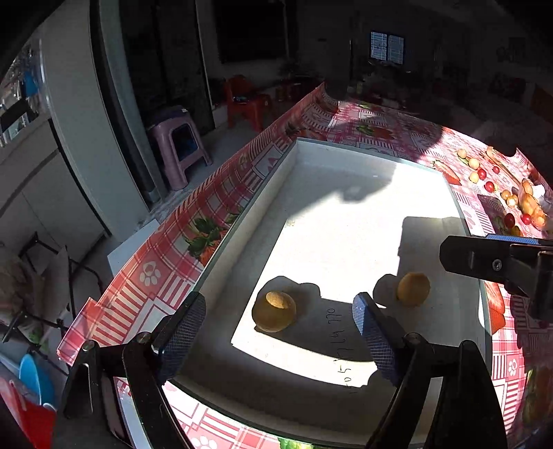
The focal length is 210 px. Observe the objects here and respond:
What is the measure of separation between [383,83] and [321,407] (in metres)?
2.298

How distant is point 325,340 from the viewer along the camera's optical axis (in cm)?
12.9

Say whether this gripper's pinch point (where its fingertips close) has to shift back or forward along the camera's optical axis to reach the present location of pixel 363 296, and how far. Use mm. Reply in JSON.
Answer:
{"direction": "back", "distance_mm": 26}

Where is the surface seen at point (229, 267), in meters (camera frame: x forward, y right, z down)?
(0.163, -0.038, 0.024)

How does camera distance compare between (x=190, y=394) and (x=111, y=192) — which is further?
(x=111, y=192)

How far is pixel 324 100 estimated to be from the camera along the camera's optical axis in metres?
0.518

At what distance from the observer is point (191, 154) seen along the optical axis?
129.4cm

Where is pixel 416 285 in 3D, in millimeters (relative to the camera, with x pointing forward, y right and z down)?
(131, 102, 36)

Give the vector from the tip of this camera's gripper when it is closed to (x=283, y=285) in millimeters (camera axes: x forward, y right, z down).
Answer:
(29, 4, 3)

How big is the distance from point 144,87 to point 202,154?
71.0 cm

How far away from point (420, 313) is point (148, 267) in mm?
209

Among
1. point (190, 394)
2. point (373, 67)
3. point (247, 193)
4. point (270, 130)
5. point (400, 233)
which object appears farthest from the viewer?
point (373, 67)

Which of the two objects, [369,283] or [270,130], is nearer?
[369,283]

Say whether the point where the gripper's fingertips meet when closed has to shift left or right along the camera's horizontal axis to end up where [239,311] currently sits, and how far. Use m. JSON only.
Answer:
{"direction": "left", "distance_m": 0.028}

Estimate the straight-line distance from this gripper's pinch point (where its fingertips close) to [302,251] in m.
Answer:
0.059

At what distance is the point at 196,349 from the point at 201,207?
0.117 m

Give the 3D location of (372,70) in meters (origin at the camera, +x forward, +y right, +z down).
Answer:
(1.620, 1.018, -1.796)

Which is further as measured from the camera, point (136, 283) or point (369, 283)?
point (369, 283)

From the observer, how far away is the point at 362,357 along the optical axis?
0.388ft

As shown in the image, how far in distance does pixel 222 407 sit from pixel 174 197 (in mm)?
1340

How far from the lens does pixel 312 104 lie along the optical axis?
44.2 centimetres

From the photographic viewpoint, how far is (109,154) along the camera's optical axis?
30.41 inches

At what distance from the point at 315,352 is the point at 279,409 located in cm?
4.6

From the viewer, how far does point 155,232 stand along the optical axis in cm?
12.9

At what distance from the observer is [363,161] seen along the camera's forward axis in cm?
25.6

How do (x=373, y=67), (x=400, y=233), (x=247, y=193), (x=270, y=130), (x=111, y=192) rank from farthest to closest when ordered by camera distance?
(x=373, y=67)
(x=111, y=192)
(x=270, y=130)
(x=247, y=193)
(x=400, y=233)

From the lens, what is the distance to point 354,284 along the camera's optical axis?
157 millimetres
